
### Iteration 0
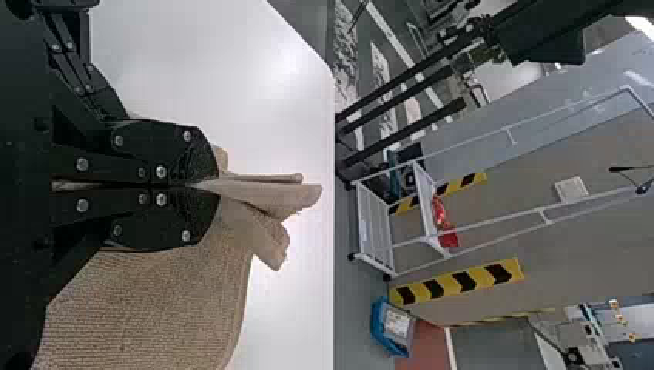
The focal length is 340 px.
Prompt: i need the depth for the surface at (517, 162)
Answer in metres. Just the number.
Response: 2.02

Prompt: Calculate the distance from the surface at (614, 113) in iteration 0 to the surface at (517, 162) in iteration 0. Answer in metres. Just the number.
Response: 0.53

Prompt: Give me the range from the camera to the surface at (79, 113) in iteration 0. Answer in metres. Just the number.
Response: 0.14


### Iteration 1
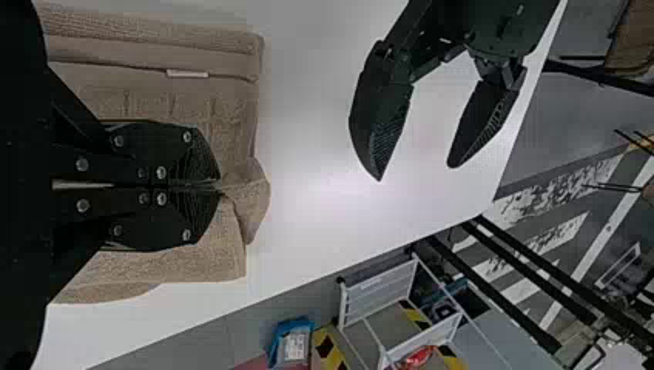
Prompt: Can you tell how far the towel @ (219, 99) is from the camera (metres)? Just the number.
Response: 0.28

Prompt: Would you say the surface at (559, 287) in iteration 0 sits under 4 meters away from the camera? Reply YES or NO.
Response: YES

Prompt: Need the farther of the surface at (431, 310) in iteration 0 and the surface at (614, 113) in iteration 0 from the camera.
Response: surface at (431, 310) in iteration 0

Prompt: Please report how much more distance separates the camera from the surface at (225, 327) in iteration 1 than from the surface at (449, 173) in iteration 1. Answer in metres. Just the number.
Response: 1.19

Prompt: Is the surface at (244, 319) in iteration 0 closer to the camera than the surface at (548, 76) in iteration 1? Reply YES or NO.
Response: YES

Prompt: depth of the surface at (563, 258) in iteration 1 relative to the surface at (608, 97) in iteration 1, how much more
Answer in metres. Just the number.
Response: 1.60

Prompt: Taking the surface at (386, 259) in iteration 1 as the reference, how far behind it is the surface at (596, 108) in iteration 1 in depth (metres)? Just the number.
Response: 0.37

